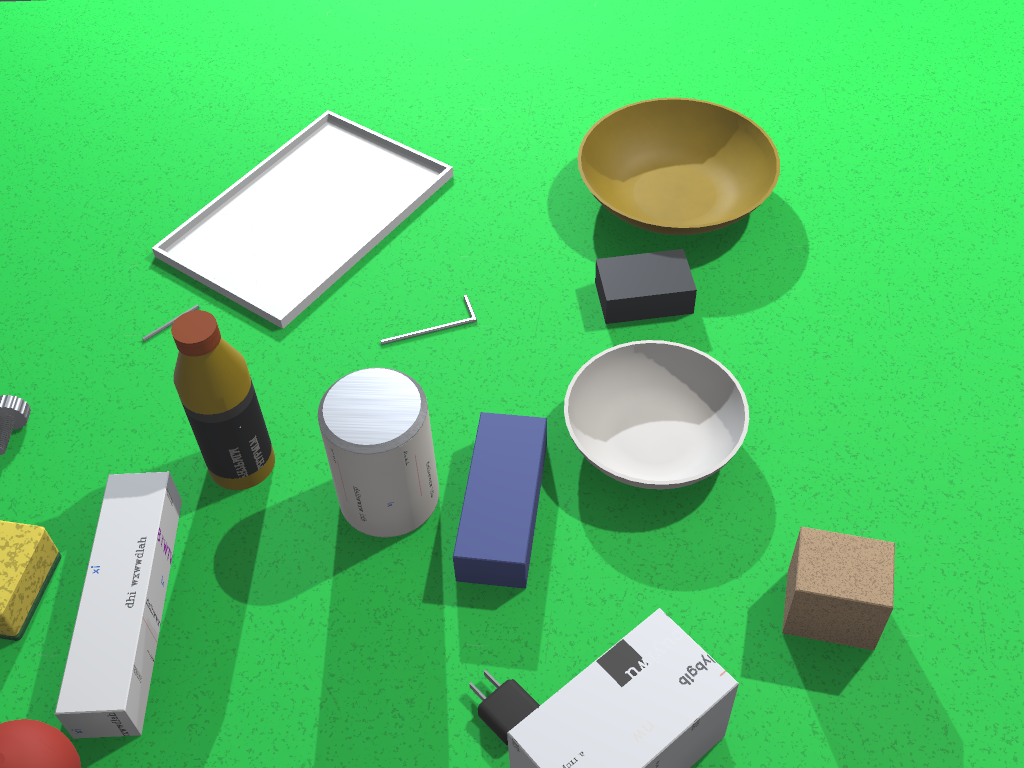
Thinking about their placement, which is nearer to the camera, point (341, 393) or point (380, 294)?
point (341, 393)

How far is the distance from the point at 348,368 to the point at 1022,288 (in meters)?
0.569

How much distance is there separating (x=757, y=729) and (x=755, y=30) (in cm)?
77.6

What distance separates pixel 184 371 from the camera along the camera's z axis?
0.789 metres

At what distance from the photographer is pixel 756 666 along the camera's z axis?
775 mm

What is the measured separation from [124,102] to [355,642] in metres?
0.672

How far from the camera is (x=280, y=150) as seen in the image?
1.116m

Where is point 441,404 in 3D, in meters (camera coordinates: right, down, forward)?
(-0.056, 0.016, 0.925)

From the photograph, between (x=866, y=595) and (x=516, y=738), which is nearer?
(x=516, y=738)

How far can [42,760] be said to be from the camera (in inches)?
26.95

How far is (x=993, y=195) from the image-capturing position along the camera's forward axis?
1061 millimetres

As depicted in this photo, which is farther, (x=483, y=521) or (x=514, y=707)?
(x=483, y=521)

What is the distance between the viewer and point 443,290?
39.59 inches

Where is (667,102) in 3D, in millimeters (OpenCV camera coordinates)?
(146, -264, 1096)

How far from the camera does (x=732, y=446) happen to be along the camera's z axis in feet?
2.819

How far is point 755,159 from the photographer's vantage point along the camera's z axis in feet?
3.490

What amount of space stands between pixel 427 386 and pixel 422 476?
140 millimetres
